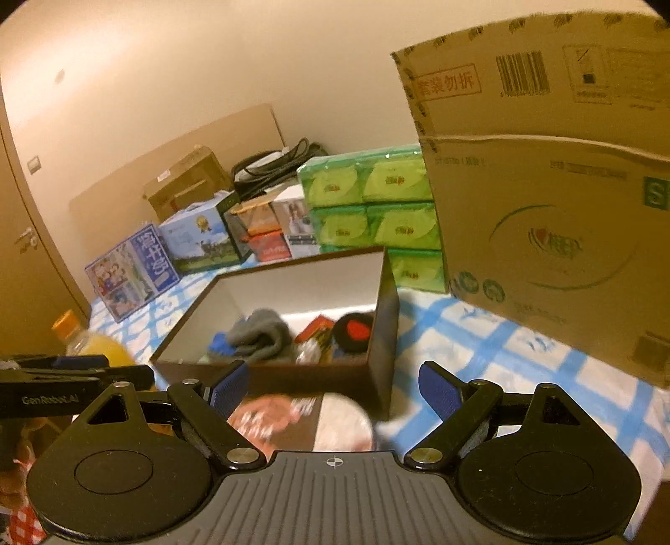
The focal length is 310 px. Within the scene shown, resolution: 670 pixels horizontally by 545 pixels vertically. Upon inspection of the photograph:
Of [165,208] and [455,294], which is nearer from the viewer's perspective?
[455,294]

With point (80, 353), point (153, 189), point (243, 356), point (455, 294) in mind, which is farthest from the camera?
point (153, 189)

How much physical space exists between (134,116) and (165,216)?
0.657m

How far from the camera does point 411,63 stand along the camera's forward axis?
0.307m

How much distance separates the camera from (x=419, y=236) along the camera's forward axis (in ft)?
1.633

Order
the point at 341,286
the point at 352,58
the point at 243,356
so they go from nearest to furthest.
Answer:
the point at 243,356
the point at 341,286
the point at 352,58

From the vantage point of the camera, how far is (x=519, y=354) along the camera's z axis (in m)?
0.360

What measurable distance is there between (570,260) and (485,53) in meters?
0.241

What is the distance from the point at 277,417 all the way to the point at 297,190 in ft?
1.732

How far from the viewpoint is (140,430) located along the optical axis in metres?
0.058

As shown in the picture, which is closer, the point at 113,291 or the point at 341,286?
the point at 341,286

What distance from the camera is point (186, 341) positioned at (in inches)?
19.41

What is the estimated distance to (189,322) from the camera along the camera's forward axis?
1.662ft

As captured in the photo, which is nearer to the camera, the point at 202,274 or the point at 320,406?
the point at 320,406

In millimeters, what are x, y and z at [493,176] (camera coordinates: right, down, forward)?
(187, -133, 316)

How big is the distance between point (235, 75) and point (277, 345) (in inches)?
72.16

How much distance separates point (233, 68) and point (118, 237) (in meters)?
1.207

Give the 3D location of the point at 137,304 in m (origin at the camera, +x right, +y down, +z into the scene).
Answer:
(-0.657, 0.050, 0.903)

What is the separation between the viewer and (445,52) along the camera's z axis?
0.261 meters

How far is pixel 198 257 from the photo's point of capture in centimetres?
94.8

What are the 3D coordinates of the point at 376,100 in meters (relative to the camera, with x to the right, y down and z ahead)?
(0.169, -0.750, 1.075)

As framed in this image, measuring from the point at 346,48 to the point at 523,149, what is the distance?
3.723 ft

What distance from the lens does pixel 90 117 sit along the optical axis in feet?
3.729
